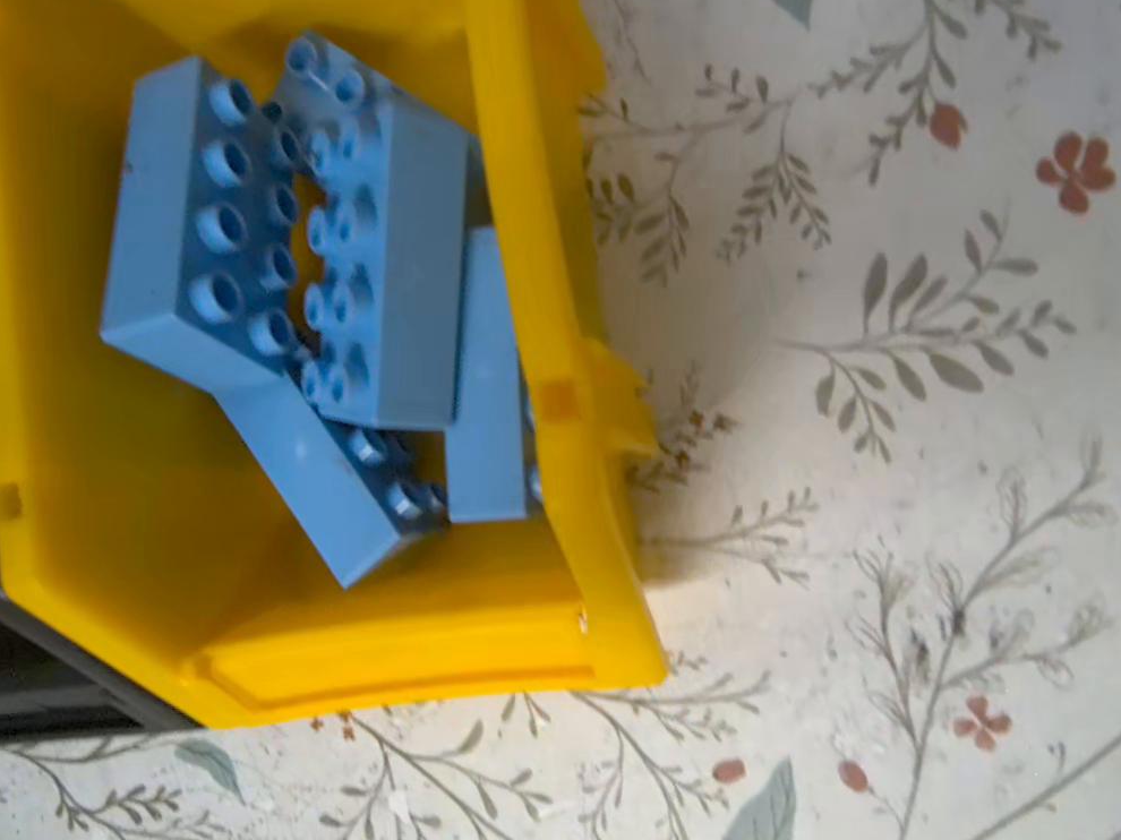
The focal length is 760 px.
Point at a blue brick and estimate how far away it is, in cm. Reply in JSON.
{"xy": [386, 150], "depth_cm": 16.2}
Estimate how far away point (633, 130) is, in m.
0.206
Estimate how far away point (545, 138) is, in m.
0.134
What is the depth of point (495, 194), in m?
0.132
